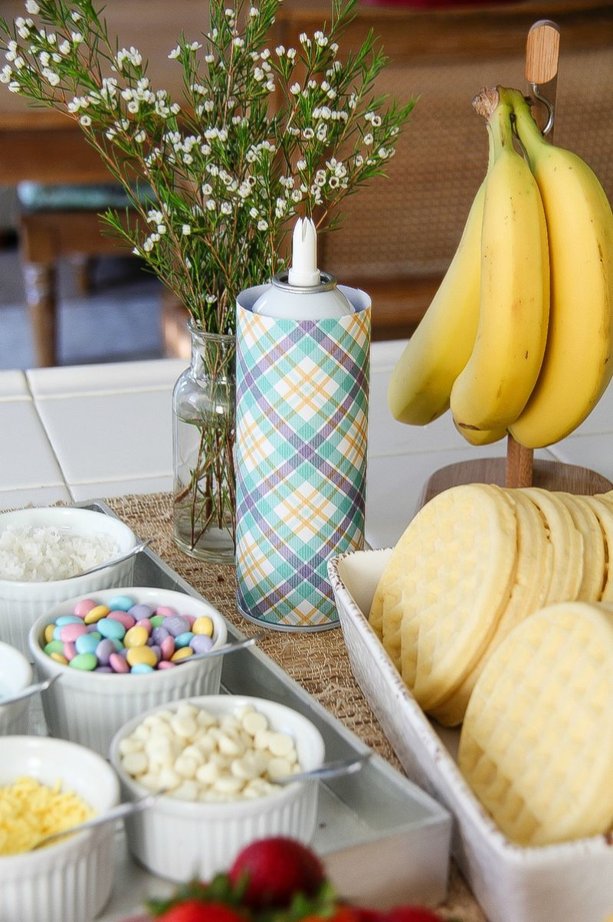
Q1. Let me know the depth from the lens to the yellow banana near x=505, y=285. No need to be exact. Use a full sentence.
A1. From the viewpoint of this photo, the yellow banana near x=505, y=285 is 0.84 meters away.

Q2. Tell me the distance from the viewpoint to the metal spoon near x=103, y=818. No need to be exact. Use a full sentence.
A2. Looking through the camera, the metal spoon near x=103, y=818 is about 0.64 meters away.

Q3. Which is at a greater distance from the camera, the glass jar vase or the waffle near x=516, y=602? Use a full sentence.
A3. When the glass jar vase and the waffle near x=516, y=602 are compared by camera distance, the farther is the glass jar vase.

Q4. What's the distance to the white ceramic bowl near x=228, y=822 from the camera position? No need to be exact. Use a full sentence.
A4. In this image, the depth of the white ceramic bowl near x=228, y=822 is roughly 0.65 meters.

